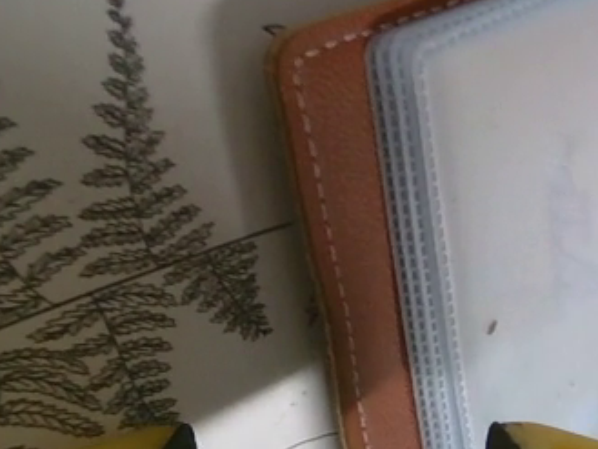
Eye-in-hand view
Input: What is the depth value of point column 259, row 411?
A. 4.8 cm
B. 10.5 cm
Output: B
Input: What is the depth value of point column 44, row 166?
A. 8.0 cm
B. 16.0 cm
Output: A
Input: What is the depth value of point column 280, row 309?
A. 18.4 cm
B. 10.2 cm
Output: B
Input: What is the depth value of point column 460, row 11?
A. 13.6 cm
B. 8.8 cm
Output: B
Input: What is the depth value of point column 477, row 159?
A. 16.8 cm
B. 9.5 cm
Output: B
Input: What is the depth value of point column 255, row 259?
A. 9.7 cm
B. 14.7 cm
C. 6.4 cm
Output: A
